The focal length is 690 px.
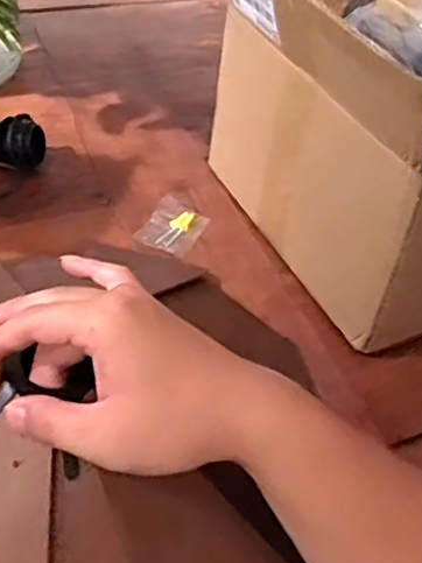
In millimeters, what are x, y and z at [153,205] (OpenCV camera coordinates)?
(-52, -70, 620)

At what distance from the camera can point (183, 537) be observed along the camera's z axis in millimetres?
393

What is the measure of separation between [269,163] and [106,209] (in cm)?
15.9

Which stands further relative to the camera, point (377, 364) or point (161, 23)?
point (161, 23)

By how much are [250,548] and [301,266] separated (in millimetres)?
229

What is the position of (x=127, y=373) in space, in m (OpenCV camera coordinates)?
(-0.040, 0.042, 0.342)

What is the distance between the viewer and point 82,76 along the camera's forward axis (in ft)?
2.49

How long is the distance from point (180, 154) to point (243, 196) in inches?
3.68

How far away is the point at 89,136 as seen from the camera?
0.68m

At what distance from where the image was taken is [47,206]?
2.038 feet

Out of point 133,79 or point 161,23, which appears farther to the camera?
point 161,23

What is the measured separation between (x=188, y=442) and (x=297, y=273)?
0.846 ft

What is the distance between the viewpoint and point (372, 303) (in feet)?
1.67

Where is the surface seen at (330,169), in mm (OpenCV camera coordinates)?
(87, -82, 492)

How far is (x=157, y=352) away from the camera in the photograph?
34.5 cm

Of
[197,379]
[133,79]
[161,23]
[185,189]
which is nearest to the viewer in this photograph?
[197,379]

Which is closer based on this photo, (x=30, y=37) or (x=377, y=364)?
(x=377, y=364)

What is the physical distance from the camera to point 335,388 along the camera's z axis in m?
0.53

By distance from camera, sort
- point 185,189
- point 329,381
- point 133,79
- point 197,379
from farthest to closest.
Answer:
point 133,79 > point 185,189 > point 329,381 > point 197,379

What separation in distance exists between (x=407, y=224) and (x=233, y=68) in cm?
21.8

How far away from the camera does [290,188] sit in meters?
0.55

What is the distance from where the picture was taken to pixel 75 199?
2.060 feet

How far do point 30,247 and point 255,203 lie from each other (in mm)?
197
